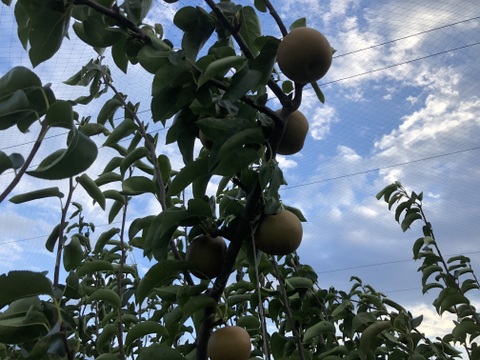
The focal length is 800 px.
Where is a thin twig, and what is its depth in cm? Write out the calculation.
Location: (155, 167)
Endpoints: (105, 75), (193, 283)
Size in the image = √((193 - 105)² + (283 - 75)²) = 226 px
Real size ≈ 46.8 cm
Distance from the camera = focal length · real size / size in the image = 800 · 46.8 / 226 = 165.7 cm
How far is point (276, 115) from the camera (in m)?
1.440
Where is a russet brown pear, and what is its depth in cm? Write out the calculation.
Location: (304, 55)
Endpoints: (303, 27), (306, 83)
Size in the image = √((306 - 303)² + (83 - 27)²) = 56 px
Real size ≈ 9.9 cm
Distance from the camera = focal length · real size / size in the image = 800 · 9.9 / 56 = 141.4 cm
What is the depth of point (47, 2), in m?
1.376
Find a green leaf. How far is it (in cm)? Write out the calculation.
Location: (68, 158)
Endpoints: (37, 177), (94, 143)
Size in the image = √((94 - 37)² + (177 - 143)²) = 66 px
Real size ≈ 9.4 cm
Distance from the camera = focal length · real size / size in the image = 800 · 9.4 / 66 = 113.9 cm
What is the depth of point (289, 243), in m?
1.442
